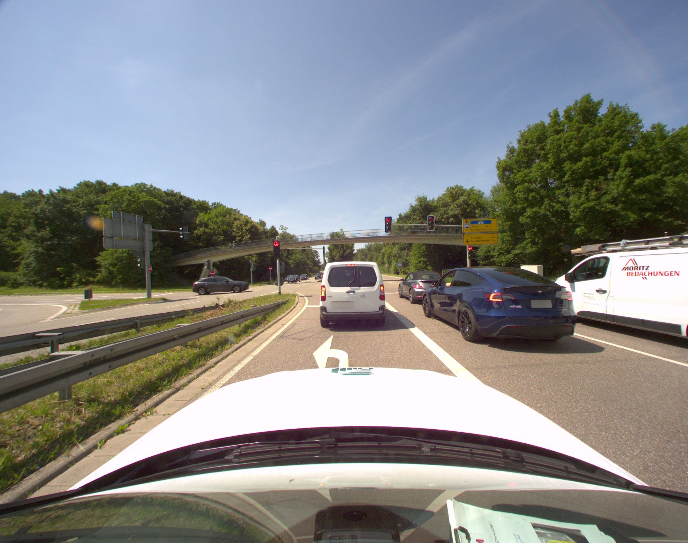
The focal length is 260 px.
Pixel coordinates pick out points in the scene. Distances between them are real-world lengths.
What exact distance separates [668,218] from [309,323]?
2366cm

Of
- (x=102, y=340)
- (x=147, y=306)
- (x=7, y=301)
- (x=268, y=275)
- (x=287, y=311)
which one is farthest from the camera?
(x=268, y=275)

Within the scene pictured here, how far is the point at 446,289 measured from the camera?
6859mm

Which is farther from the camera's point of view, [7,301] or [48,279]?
[48,279]

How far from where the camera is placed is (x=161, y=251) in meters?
44.5

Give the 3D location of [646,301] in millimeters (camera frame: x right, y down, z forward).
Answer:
(6140, 643, 5311)

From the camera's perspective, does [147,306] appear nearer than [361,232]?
Yes

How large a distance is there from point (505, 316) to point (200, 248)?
56.6 m

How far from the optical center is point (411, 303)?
11.8m

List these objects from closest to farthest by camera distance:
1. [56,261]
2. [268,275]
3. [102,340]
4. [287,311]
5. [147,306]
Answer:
[102,340], [287,311], [147,306], [56,261], [268,275]

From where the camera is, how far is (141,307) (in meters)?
15.2

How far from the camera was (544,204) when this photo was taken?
20.5 metres

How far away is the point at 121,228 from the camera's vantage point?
1818 centimetres

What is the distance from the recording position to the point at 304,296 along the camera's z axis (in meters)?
16.5

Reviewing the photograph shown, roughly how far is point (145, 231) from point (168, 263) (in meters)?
34.4

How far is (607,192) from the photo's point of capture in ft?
55.0

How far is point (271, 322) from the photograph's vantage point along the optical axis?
754 centimetres

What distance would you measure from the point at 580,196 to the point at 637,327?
17.0m

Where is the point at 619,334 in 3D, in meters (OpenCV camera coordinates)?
(6.14, 1.44, 5.85)

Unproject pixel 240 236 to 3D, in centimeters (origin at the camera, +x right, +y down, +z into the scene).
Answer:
(-2448, -744, 5804)

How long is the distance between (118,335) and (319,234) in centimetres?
3319

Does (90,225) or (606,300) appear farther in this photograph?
(90,225)

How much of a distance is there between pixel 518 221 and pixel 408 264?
32195 mm
